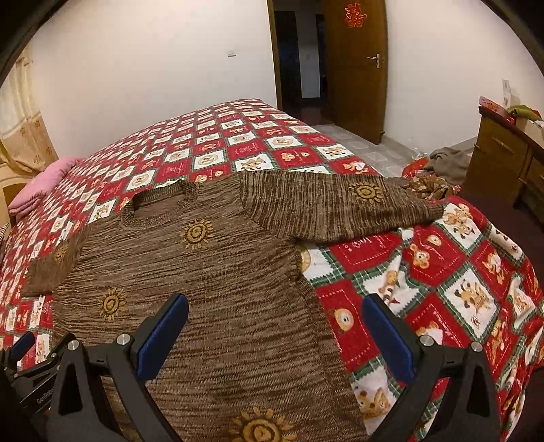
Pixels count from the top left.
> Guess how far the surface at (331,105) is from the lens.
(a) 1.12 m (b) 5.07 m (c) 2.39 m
c
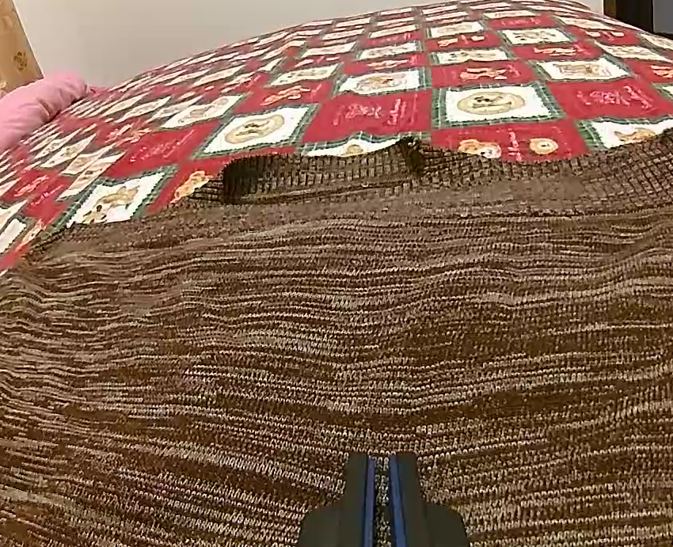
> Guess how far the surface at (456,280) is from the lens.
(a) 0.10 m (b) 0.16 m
b
